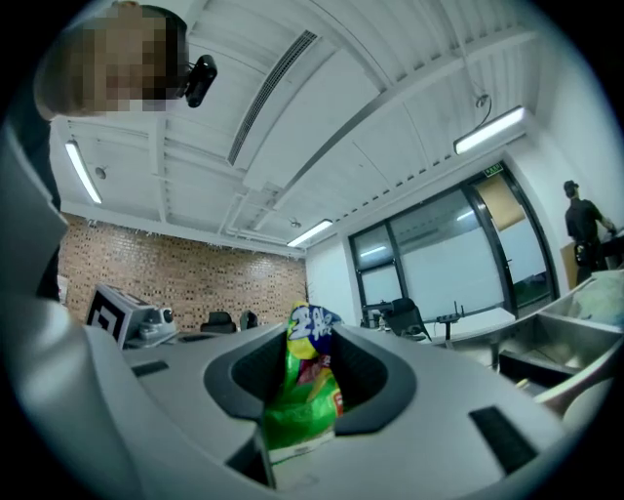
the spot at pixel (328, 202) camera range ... 272.1 centimetres
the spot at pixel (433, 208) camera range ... 219.5 centimetres
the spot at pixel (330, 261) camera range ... 345.9 centimetres
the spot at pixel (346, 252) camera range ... 322.3 centimetres
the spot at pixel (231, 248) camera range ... 308.4 centimetres
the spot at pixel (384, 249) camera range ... 283.5 centimetres
